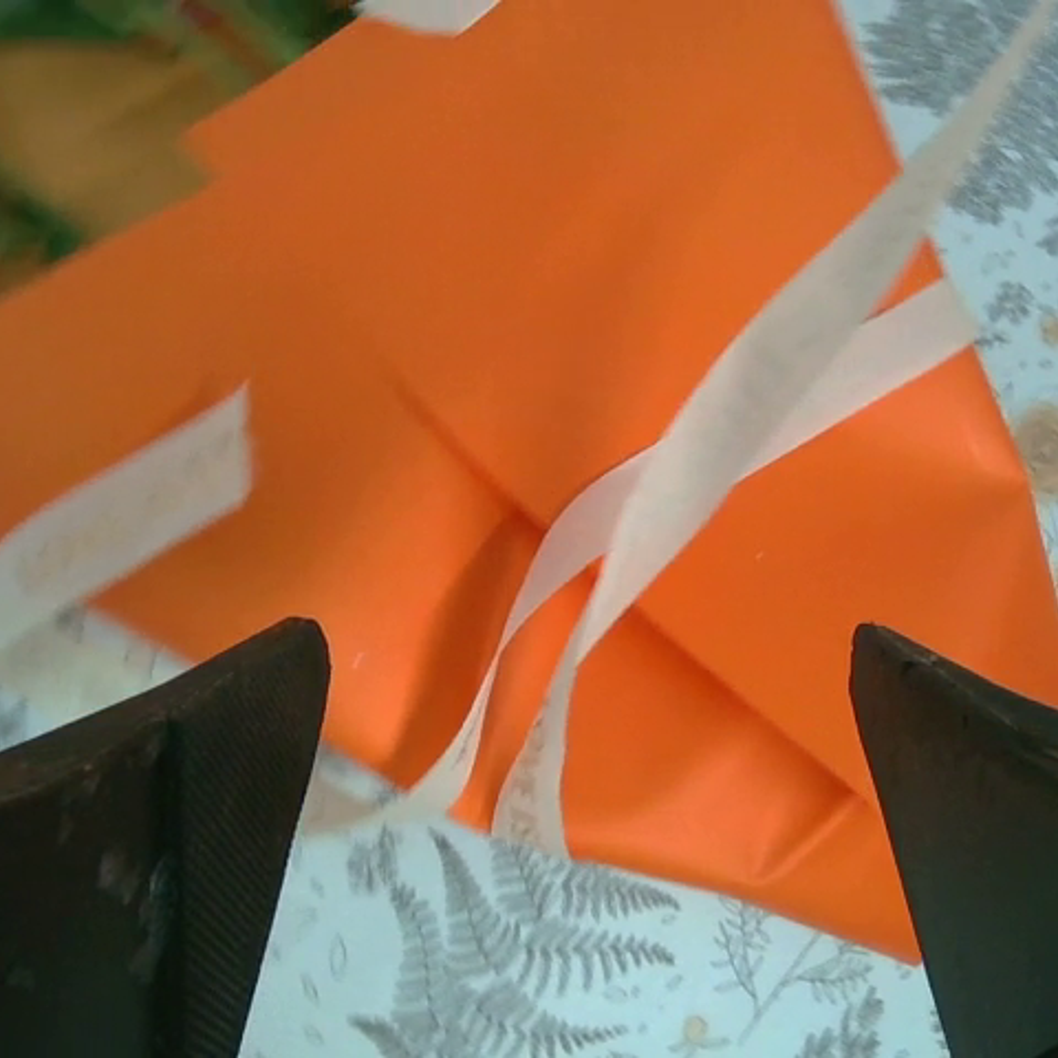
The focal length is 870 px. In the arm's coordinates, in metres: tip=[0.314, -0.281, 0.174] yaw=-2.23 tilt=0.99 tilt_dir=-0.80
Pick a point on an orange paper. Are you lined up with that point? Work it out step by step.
Orange paper: at (470, 254)
Spot straight below the gripper: (508, 631)
Offset right in the image ≈ -0.014 m
Offset up in the image ≈ 0.118 m
Image right, in the arm's axes = (cos(yaw), sin(yaw)) = (cos(-2.23), sin(-2.23)) = (-0.612, -0.790)
Image up, in the arm's axes = (-sin(yaw), cos(yaw)) = (0.790, -0.612)
Move = offset right × image right + offset up × image up = -0.014 × (-0.612, -0.790) + 0.118 × (0.790, -0.612) = (0.102, -0.061) m
Goal = tip + move = (0.314, -0.281) + (0.102, -0.061) = (0.416, -0.342) m
Distance to move = √(0.102² + (-0.061)²) = 0.119 m
Lined up (within 0.02 m)? 0.119 ≥ 0.02, so no
